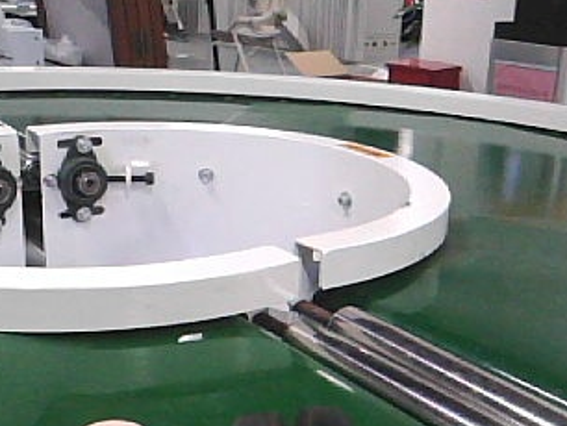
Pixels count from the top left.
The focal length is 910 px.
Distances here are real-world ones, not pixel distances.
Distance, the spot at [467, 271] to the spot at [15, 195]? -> ~55.0 centimetres
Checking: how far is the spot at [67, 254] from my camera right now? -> ~115.6 centimetres
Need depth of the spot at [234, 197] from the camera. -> ~116.6 centimetres
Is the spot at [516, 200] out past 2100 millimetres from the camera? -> nope
